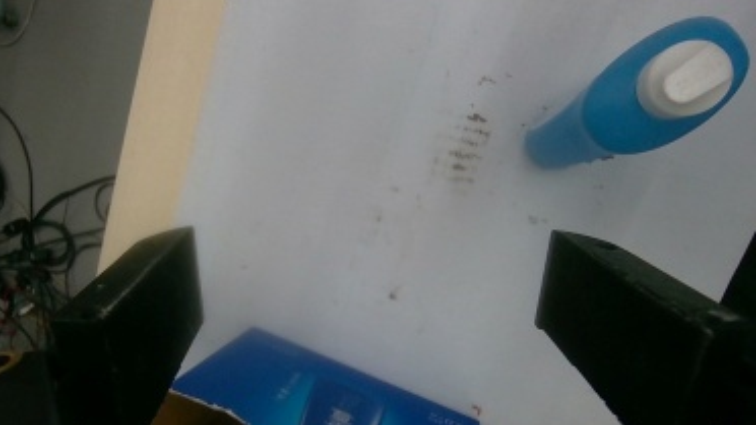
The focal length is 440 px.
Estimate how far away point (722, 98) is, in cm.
20.8
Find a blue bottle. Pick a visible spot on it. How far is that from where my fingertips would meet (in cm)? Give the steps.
Where the fingertips would meet: pixel (363, 267), depth ≈ 11.4 cm
Blue bottle: pixel (667, 84), depth ≈ 19.2 cm
Ahead = object depth - fingertip depth = 19.2 - 11.4 = 7.8 cm
Right of the fingertips ≈ 14.1 cm
Down from the fingertips ≈ -7.5 cm
Total distance = √(ahead² + right² + down²) = √(7.8² + 14.1² + (-7.5)²) = 17.8 cm
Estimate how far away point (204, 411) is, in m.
0.409
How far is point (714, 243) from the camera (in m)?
0.361
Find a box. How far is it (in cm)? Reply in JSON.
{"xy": [273, 415], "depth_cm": 32.4}
